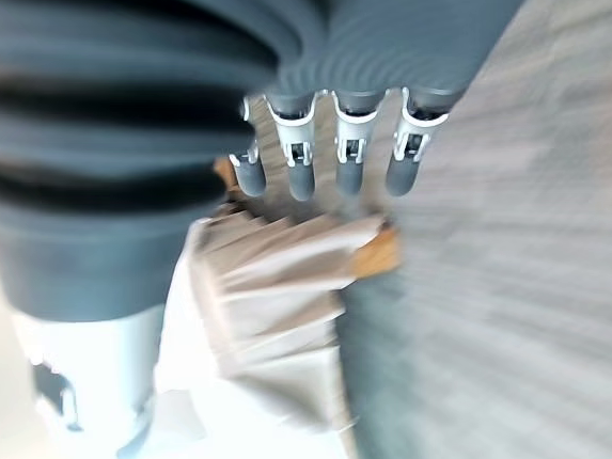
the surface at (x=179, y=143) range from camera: 6 centimeters
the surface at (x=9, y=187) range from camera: 6 centimeters
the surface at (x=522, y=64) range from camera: 60 centimeters
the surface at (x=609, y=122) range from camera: 51 centimeters
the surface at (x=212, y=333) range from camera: 89 centimeters
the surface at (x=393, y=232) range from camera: 96 centimeters
